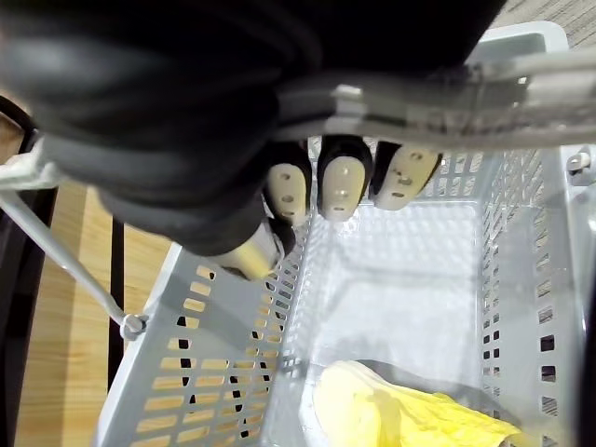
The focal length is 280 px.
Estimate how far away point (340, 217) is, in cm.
10.8
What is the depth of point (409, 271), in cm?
31.2
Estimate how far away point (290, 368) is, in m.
0.315
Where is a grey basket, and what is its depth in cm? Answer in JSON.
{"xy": [450, 292], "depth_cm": 28.9}
